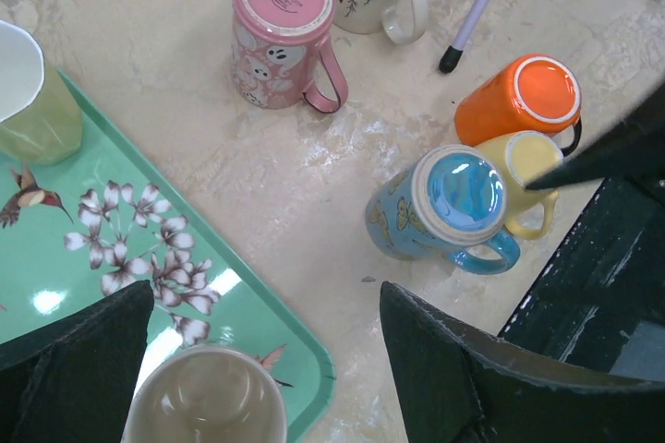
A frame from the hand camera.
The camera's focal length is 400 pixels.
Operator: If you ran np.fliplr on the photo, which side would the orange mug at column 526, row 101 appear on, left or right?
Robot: left
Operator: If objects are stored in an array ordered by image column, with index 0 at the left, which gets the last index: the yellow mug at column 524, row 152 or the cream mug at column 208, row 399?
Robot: the yellow mug
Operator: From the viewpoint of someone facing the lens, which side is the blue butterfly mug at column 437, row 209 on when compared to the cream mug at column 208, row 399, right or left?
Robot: left
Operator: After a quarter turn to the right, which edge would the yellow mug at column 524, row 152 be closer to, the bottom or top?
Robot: bottom
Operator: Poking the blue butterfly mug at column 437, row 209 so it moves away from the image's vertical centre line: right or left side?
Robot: left
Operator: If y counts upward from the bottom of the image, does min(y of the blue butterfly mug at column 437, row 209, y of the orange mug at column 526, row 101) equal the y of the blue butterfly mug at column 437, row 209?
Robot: yes
